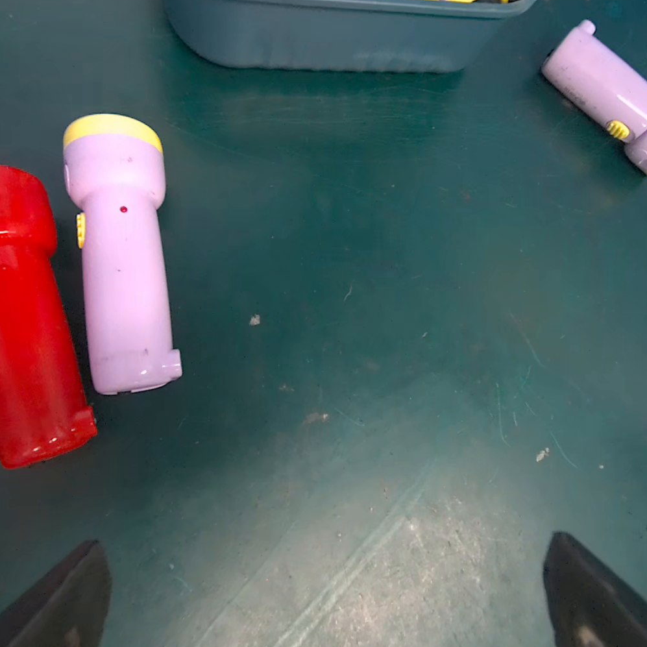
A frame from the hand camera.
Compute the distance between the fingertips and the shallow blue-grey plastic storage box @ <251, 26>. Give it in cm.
22.2 centimeters
